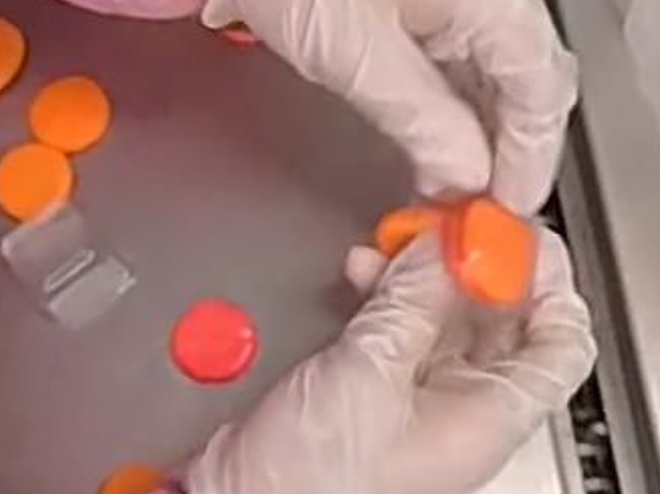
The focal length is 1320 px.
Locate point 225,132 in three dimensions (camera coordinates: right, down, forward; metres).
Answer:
(-0.039, -0.043, 0.491)

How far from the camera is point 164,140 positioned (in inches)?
19.38

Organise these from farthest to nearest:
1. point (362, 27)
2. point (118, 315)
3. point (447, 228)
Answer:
point (118, 315) > point (447, 228) > point (362, 27)

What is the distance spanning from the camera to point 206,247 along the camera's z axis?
479 mm

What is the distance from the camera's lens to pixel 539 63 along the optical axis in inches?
13.14

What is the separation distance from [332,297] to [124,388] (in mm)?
79

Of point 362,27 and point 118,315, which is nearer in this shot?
point 362,27

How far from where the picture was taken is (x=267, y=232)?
47.8cm

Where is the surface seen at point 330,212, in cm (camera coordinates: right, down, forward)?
(0.0, -1.2, 47.6)

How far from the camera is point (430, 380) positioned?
0.374 meters

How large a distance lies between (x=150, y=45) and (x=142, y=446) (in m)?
0.152

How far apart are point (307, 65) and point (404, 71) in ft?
0.085

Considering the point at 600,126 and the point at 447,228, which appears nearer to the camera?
the point at 447,228

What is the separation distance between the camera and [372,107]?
1.148ft

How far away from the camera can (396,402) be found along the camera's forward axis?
359 mm

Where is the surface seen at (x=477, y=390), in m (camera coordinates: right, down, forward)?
(0.041, 0.040, 0.364)

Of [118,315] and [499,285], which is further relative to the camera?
[118,315]

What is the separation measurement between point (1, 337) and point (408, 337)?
0.171 meters

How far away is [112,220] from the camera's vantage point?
48.4cm

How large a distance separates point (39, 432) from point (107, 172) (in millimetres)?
98

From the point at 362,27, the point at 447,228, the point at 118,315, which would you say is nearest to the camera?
the point at 362,27

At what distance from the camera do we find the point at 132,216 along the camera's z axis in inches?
19.06
